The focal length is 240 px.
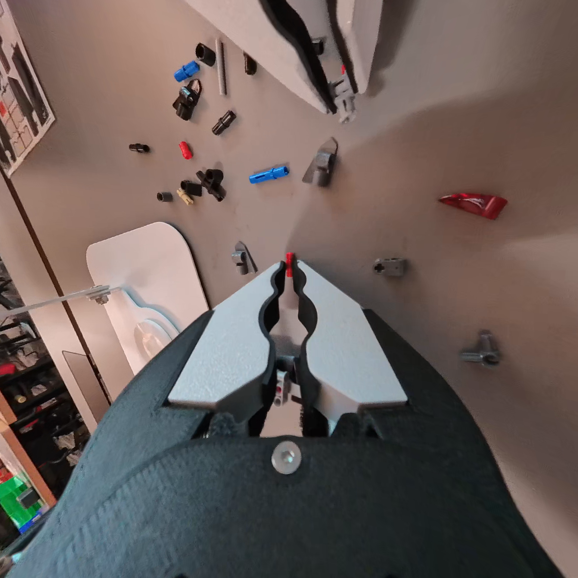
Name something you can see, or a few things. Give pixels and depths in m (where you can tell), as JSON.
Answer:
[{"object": "small red pin", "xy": [289, 265]}, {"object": "grey cross-hole connector", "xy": [390, 267], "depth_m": 0.121}, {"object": "bench", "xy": [406, 312], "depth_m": 0.132}]

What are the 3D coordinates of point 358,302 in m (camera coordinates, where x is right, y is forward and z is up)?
(0.041, 0.142, -0.008)

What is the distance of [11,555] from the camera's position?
0.701ft

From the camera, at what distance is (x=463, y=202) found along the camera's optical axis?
10.2cm

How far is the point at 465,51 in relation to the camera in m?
0.091

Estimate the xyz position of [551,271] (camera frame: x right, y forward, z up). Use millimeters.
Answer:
(108, 100, 7)

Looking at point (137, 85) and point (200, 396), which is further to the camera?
point (137, 85)

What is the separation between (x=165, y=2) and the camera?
0.448 ft

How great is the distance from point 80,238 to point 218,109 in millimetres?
226

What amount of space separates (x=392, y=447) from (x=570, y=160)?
0.119 m

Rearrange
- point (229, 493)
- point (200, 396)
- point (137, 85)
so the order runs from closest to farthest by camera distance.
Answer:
point (229, 493) → point (200, 396) → point (137, 85)

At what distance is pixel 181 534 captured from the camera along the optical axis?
4.0 cm

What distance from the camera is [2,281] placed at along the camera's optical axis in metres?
2.723

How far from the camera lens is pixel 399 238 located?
4.79 inches

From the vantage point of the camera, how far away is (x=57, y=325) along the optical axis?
1.260 ft

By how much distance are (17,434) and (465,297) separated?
2.033 meters

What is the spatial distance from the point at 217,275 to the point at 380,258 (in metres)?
0.120

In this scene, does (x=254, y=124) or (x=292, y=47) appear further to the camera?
(x=254, y=124)
